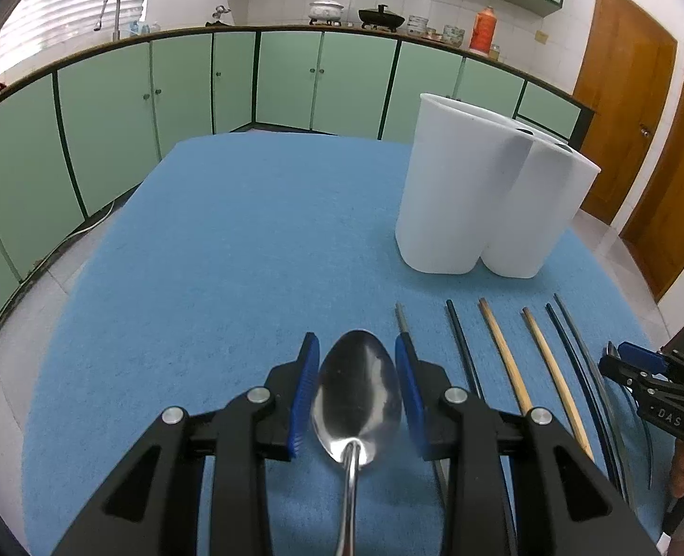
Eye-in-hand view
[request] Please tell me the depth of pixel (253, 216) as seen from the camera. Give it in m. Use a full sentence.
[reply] The camera is separated from pixel (253, 216) by 0.233m.
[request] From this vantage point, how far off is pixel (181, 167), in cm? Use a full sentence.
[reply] Pixel (181, 167) appears at a camera distance of 28.9cm.
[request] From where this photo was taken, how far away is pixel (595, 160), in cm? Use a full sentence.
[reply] The distance from the camera to pixel (595, 160) is 149.6cm.
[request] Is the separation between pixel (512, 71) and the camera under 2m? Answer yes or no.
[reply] yes
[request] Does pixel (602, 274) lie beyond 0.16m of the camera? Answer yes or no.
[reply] yes
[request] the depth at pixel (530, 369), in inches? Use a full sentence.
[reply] The range from the camera to pixel (530, 369) is 6.1in.
